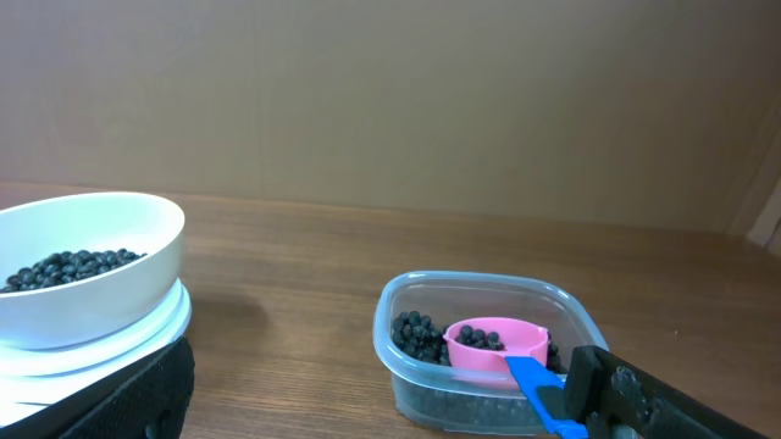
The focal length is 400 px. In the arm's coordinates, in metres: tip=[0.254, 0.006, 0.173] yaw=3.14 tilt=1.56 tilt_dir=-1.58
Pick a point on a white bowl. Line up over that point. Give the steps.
White bowl: at (66, 315)
Going straight down, the gripper lands: below the picture
Offset right in the picture ≈ -0.206 m
Offset up in the picture ≈ 0.135 m
Picture right, in the arm's axes = (cos(yaw), sin(yaw)) = (cos(3.14), sin(3.14)) = (-1.000, 0.002)
Picture up, in the arm's axes = (-sin(yaw), cos(yaw)) = (-0.002, -1.000)
Move = offset right × picture right + offset up × picture up = -0.206 × (-1.000, 0.002) + 0.135 × (-0.002, -1.000) = (0.206, -0.135) m
Target = tip + move = (0.254, 0.006) + (0.206, -0.135) = (0.460, -0.129) m
Length of the move = √(0.206² + (-0.135)²) = 0.246 m
Lined up already (within 0.02 m)? 0.246 ≥ 0.02, so no
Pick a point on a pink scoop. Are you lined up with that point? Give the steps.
Pink scoop: at (521, 335)
Going straight down, the gripper lands: below the picture
Offset right in the picture ≈ 0.117 m
Offset up in the picture ≈ 0.176 m
Picture right, in the arm's axes = (cos(yaw), sin(yaw)) = (cos(3.14), sin(3.14)) = (-1.000, 0.002)
Picture up, in the arm's axes = (-sin(yaw), cos(yaw)) = (-0.002, -1.000)
Move = offset right × picture right + offset up × picture up = 0.117 × (-1.000, 0.002) + 0.176 × (-0.002, -1.000) = (-0.117, -0.176) m
Target = tip + move = (0.254, 0.006) + (-0.117, -0.176) = (0.137, -0.170) m
Length of the move = √((-0.117)² + (-0.176)²) = 0.211 m
Lined up (within 0.02 m)? 0.211 ≥ 0.02, so no
